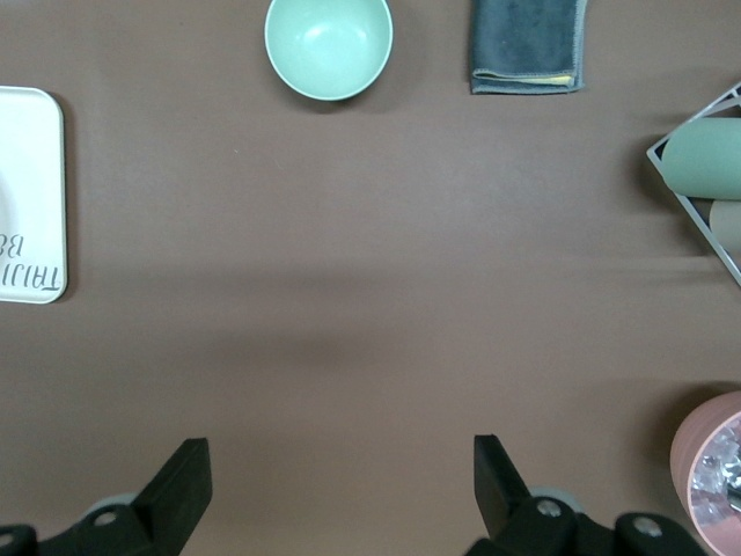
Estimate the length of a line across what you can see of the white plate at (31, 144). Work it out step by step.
Actual size ≈ 26.6 cm
Opposite edges: (33, 89), (33, 302)
Apparent size = 302 - 89 = 213 px
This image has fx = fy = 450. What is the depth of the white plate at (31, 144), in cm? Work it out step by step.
Depth = focal length × actual size / apparent size = 450 × 26.6 / 213 = 56.2 cm
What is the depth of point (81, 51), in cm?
54.0
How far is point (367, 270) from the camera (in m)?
0.550
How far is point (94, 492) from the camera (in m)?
0.615
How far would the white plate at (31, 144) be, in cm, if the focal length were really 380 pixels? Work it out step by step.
Depth = focal length × actual size / apparent size = 380 × 26.6 / 213 = 47.5 cm
